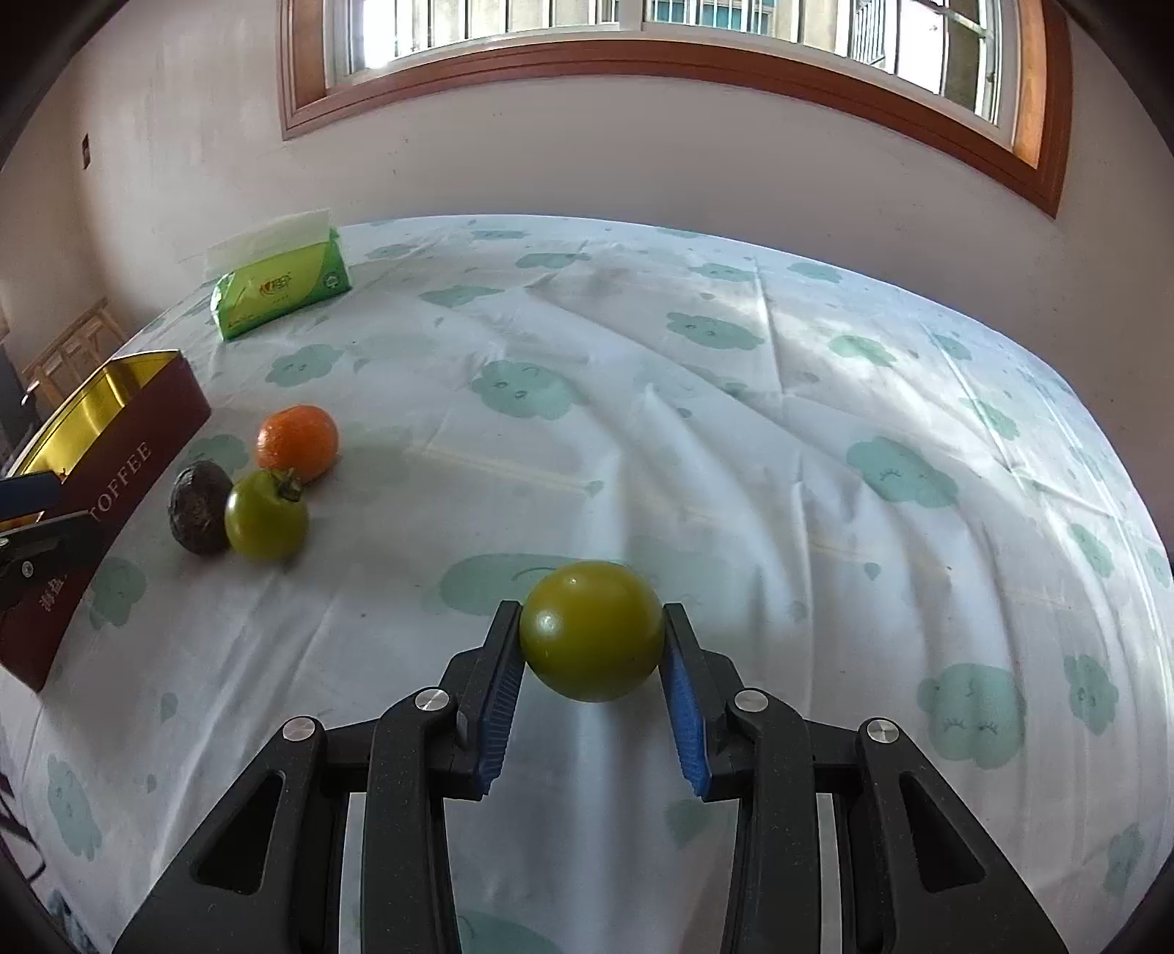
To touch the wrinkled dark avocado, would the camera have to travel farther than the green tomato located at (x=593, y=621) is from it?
yes
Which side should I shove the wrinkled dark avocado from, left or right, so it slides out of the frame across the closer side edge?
right
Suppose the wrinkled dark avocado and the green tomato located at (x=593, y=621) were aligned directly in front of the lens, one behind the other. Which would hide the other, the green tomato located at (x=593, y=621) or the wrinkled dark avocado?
the green tomato
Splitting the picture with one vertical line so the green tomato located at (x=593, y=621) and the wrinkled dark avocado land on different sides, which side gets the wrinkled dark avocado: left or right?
left
